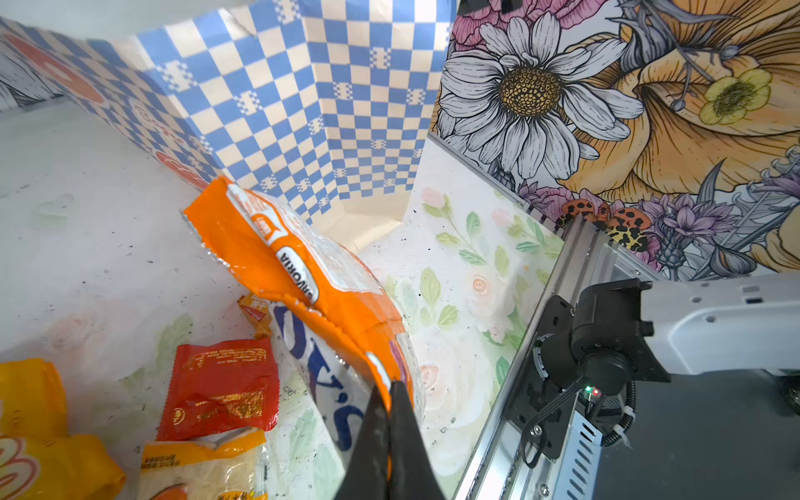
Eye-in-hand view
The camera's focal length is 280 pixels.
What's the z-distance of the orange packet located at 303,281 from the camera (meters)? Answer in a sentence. Seen from the camera, the orange packet located at 303,281 lies at a depth of 0.093 meters.
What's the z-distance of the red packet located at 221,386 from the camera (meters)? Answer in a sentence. Seen from the camera, the red packet located at 221,386 lies at a depth of 0.260 meters.
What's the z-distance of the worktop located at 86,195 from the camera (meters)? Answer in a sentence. Seen from the camera, the worktop located at 86,195 lies at a depth of 0.348 meters.
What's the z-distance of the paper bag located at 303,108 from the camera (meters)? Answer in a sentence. Seen from the camera, the paper bag located at 303,108 lies at a depth of 0.186 meters.
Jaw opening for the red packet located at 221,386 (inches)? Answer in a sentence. The estimated width of the red packet located at 221,386 is 3.9 inches.
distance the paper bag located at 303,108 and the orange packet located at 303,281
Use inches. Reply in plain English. Straight-line distance, the paper bag located at 303,108 to the orange packet located at 303,281: 5.3 inches.
